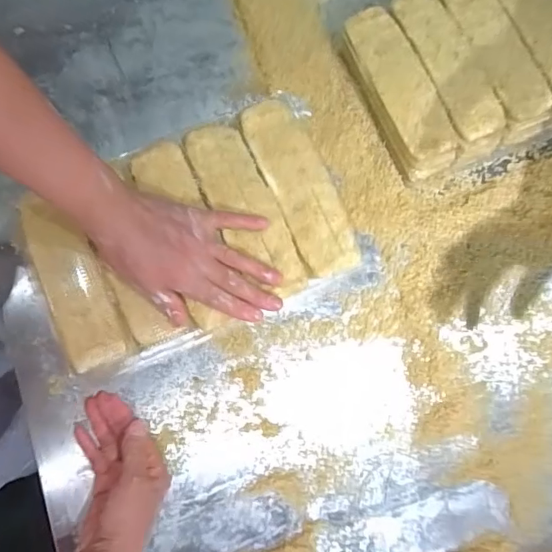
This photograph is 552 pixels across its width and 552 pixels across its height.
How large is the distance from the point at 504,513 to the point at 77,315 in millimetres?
476

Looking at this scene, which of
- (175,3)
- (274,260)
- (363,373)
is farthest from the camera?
(175,3)

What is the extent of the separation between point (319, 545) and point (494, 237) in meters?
0.381

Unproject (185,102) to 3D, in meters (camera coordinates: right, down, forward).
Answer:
(-0.110, -0.208, 0.601)

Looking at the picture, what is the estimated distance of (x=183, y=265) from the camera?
1.505ft

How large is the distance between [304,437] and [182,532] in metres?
0.156

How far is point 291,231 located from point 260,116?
0.407 feet

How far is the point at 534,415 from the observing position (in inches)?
22.69

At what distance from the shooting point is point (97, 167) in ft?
1.353

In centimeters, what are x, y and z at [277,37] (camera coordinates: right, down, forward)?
(-0.1, -28.6, 61.5)

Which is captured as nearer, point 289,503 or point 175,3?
point 289,503

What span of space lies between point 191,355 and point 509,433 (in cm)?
34.5

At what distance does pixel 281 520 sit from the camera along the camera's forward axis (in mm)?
526

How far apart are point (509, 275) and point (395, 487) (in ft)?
0.862

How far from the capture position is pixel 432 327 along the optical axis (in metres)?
0.578

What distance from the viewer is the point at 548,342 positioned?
1.940 ft

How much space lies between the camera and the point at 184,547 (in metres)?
0.511

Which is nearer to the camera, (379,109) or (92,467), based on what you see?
(92,467)

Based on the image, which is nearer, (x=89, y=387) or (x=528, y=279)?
(x=89, y=387)

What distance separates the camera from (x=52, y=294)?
476 millimetres

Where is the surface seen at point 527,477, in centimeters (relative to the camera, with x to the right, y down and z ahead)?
(25.9, 20.9, 56.7)

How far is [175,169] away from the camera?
1.674 feet

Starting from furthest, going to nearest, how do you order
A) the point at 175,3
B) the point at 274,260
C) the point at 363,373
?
1. the point at 175,3
2. the point at 363,373
3. the point at 274,260
